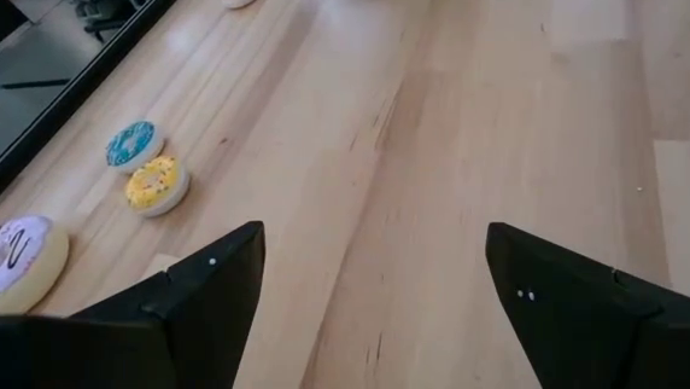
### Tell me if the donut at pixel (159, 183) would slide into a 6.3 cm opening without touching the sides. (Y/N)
Y

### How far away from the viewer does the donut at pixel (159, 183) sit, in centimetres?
27.0 cm

